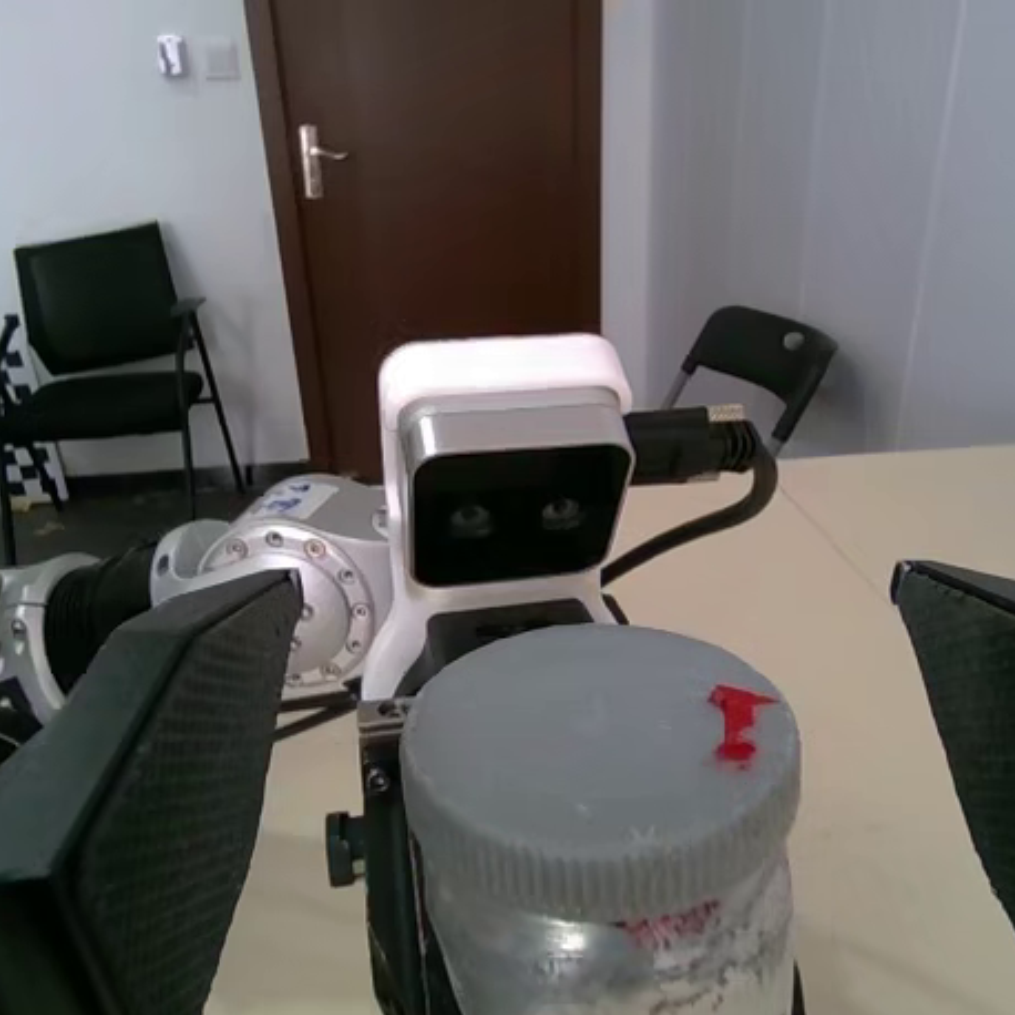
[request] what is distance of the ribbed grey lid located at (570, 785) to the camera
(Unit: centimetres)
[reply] The ribbed grey lid located at (570, 785) is at a depth of 8.5 cm.
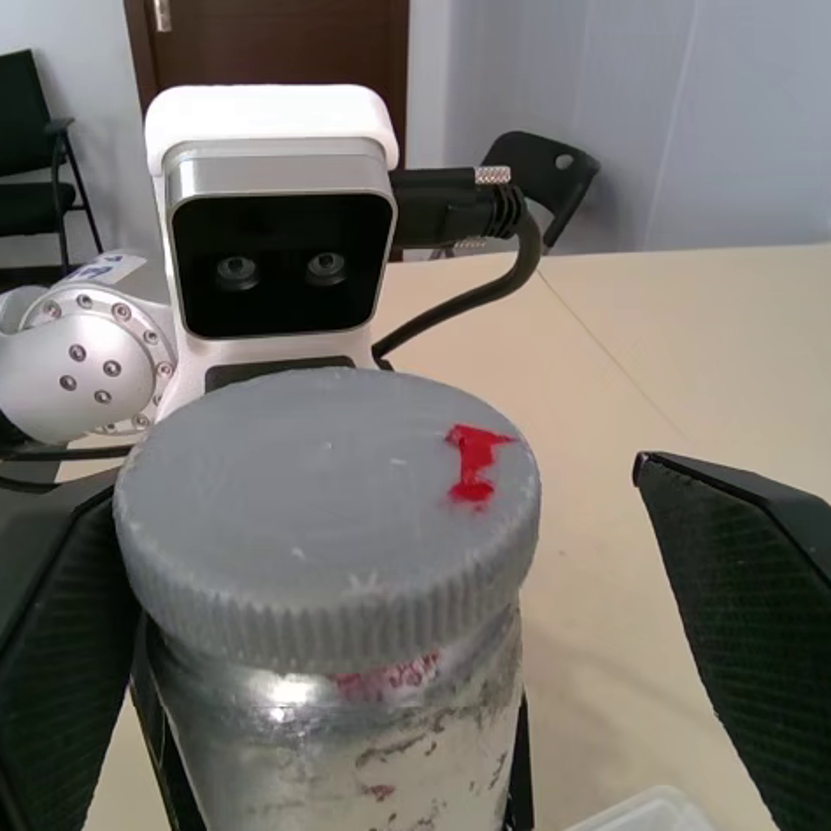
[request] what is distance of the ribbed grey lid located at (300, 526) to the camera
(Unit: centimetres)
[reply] The ribbed grey lid located at (300, 526) is at a depth of 6.9 cm.
